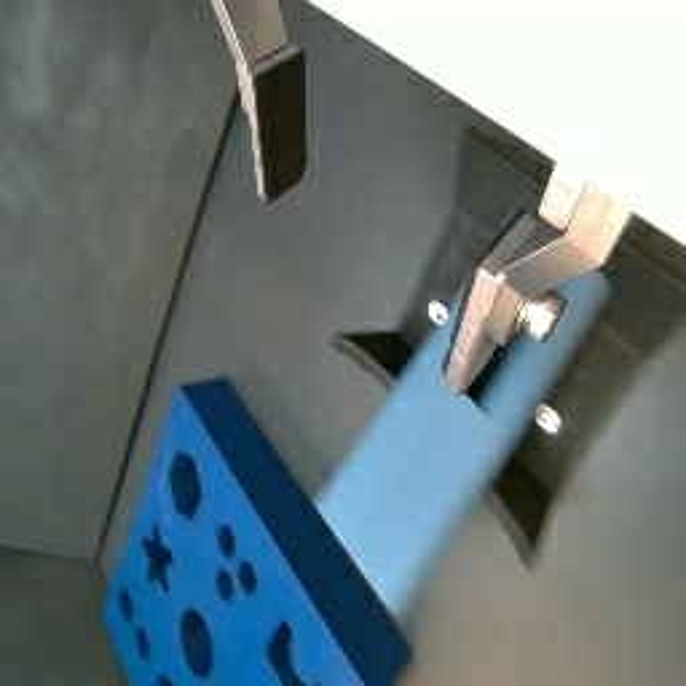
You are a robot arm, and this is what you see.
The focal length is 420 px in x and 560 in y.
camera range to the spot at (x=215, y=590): 0.32 metres
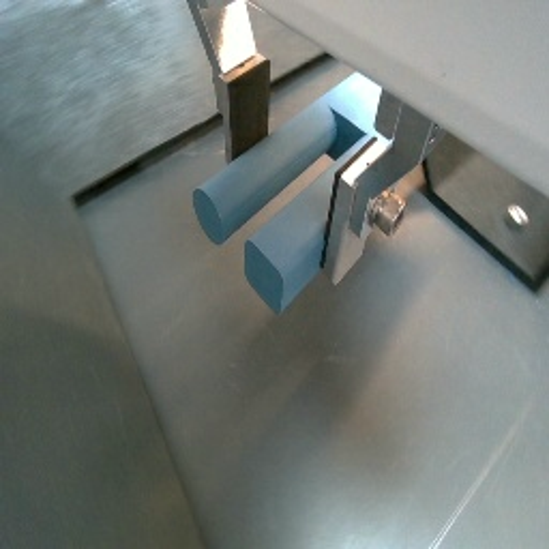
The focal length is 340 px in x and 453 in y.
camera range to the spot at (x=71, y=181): 0.23 metres
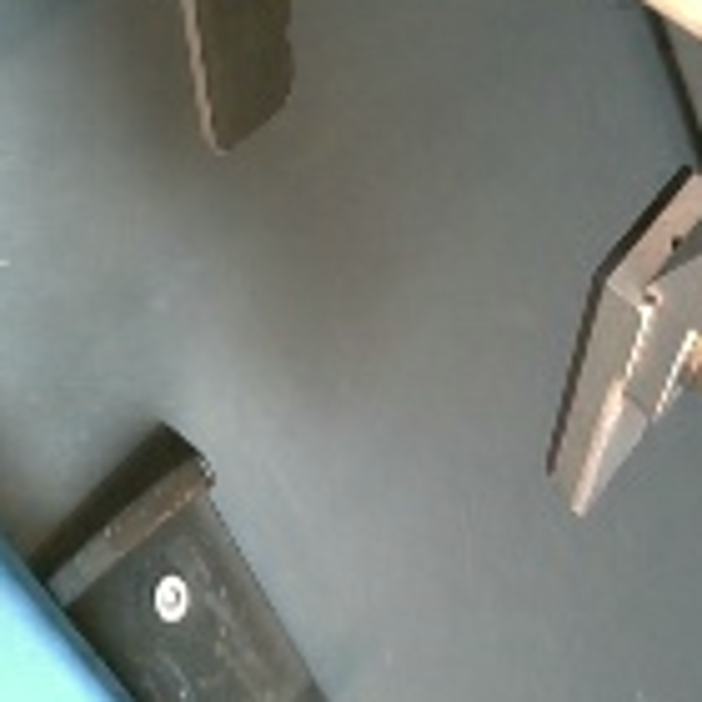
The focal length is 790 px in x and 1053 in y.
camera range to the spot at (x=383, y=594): 0.26 metres
